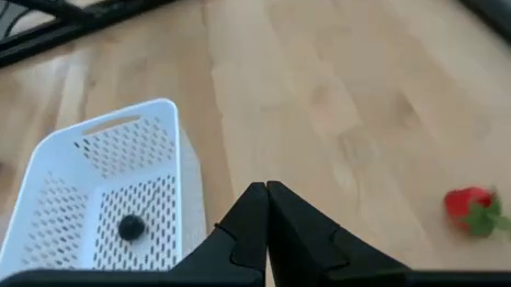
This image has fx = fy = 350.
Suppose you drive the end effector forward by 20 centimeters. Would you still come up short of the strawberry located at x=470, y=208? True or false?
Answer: false
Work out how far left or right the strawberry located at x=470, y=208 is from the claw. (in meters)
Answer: 0.169 to the right
